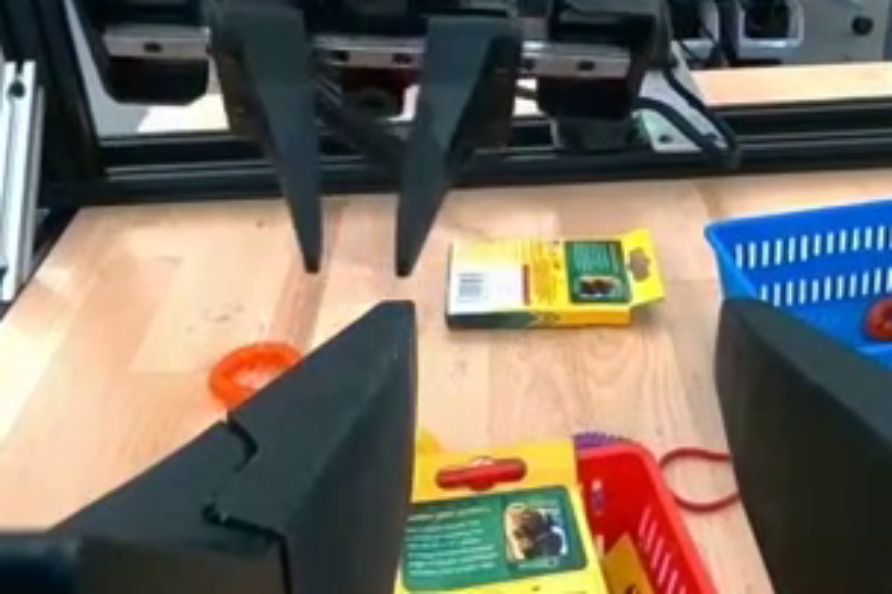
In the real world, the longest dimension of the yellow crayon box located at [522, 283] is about 4.6in.
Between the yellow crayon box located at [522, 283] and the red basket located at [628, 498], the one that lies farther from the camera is the yellow crayon box.
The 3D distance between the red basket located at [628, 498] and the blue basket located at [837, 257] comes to 8.4in.
